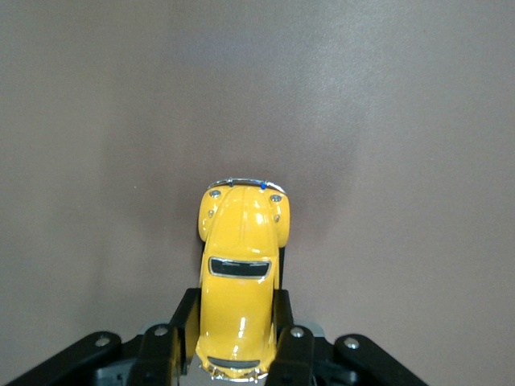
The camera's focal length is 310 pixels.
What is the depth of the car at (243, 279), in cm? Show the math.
Real size ≈ 3.8 cm
Endpoints: (200, 279), (281, 280)
Size in pixels = √((281 - 200)² + (280 - 279)²) = 81 px
Distance from the camera = focal length · real size / size in pixels = 310 · 3.8 / 81 = 14.5 cm
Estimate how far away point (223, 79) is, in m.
0.166
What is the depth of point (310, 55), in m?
0.165
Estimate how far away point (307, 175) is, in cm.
17.2
